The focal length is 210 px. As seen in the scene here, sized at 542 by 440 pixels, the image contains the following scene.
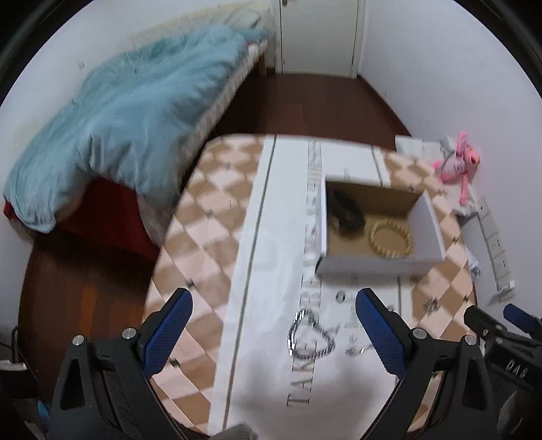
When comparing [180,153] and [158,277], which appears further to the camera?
[180,153]

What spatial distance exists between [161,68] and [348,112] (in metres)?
1.31

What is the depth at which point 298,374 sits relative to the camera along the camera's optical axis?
21.4cm

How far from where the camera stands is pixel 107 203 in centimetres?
40.1

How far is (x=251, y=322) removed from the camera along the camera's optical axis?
252 millimetres

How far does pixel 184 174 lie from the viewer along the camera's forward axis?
18.77 inches

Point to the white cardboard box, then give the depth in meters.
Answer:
[425,224], 0.259 meters

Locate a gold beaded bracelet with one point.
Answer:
[390, 239]

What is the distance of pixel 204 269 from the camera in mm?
291

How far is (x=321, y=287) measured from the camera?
27.3 centimetres

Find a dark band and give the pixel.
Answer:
(347,212)

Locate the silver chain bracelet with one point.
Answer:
(310, 333)

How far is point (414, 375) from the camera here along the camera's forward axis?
4.3cm

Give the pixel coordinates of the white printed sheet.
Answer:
(267, 257)

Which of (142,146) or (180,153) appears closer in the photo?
(142,146)

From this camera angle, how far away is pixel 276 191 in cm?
36.0

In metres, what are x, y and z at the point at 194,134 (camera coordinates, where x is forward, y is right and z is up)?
(0.491, -0.209, 0.256)

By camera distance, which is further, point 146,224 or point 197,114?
point 197,114

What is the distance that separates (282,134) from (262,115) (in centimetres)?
29.1

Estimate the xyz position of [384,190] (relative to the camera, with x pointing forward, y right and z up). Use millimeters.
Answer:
(281, 171, 60)

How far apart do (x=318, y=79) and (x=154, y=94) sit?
2.03 meters

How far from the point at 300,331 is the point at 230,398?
0.438 ft
